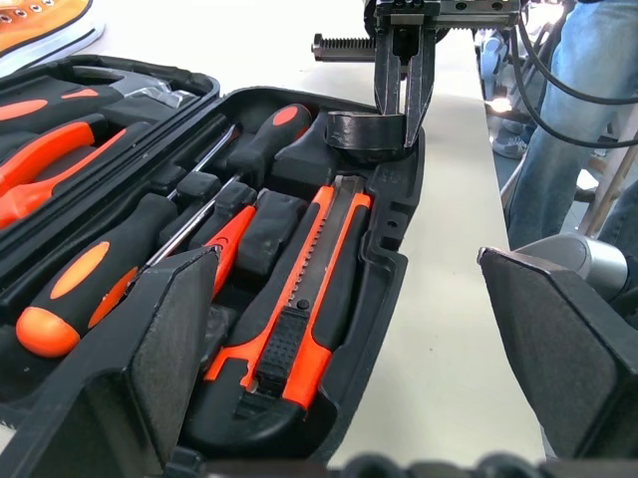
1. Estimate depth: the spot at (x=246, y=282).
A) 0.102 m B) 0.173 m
B
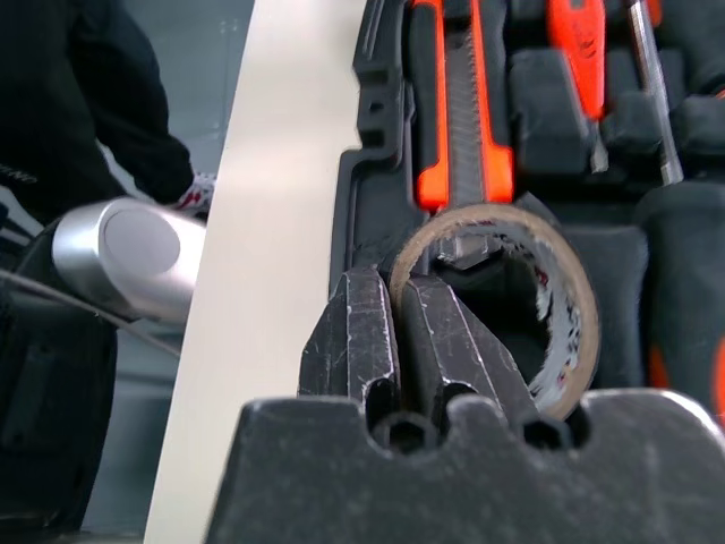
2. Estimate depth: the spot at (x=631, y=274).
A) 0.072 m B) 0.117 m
B
